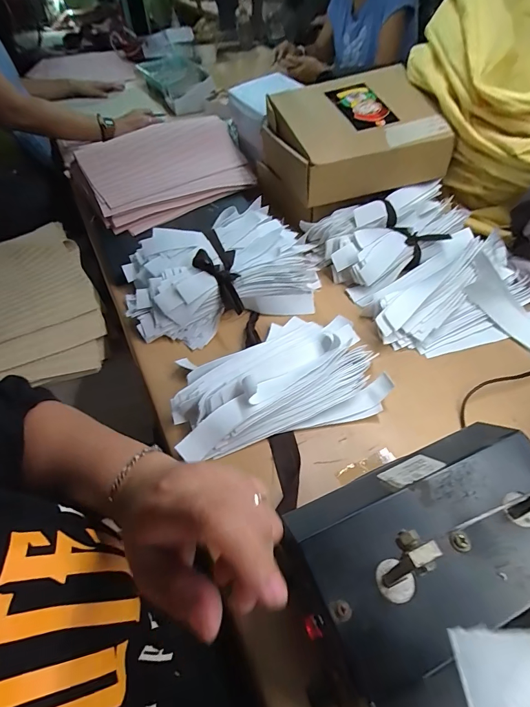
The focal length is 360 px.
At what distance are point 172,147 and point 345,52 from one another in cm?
90.0

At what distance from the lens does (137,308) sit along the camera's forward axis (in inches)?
21.26

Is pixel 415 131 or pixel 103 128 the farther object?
pixel 103 128

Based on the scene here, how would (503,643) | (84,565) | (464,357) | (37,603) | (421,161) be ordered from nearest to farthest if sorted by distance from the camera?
1. (503,643)
2. (37,603)
3. (84,565)
4. (464,357)
5. (421,161)

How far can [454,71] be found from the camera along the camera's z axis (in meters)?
0.553

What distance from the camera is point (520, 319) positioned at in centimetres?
52.2

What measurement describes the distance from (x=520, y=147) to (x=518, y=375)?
331 millimetres

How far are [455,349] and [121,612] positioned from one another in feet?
1.594

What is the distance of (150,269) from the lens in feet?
1.809

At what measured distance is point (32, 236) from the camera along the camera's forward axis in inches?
29.53

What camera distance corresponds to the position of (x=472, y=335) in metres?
0.513

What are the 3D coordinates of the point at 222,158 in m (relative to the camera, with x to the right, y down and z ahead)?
(-0.091, -0.417, 0.773)

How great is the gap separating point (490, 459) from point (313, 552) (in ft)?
0.452

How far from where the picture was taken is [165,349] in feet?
1.757

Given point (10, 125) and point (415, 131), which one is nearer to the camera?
point (415, 131)

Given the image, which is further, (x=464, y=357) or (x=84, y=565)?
(x=464, y=357)

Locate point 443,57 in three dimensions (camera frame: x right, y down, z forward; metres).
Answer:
(0.280, -0.465, 0.568)

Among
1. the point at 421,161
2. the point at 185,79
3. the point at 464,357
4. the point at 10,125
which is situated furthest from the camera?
the point at 185,79

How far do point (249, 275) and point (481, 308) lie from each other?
0.340 meters

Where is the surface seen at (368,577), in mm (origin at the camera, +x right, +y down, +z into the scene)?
(60, 131, 211)

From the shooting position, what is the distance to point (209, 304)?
1.710 ft

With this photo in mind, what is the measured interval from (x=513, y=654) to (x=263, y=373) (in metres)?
0.346

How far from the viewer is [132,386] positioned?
0.719 m
